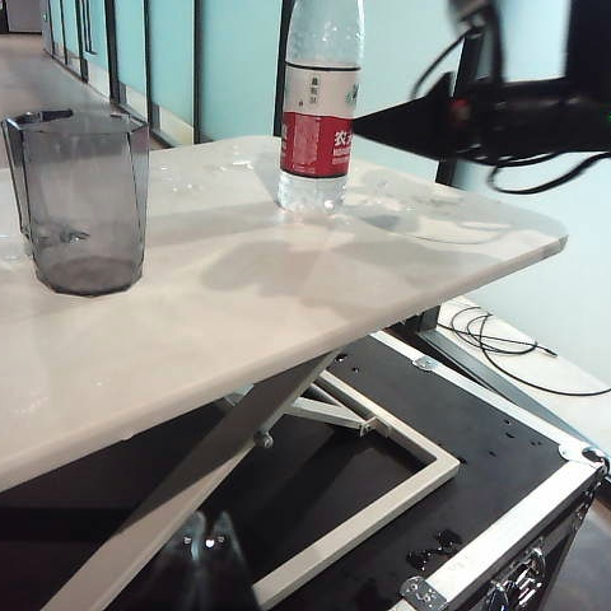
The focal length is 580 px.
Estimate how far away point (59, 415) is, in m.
0.271
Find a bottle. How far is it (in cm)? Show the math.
Location: (325, 37)
Edges: (284, 104), (354, 108)
Apparent size = sqrt((354 - 284)**2 + (108 - 104)**2) = 70 px
Actual size ~ 6.2 cm
Depth = focal length * actual size / apparent size = 580 * 6.2 / 70 = 51.4 cm
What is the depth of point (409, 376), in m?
0.878
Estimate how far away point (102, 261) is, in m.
0.367
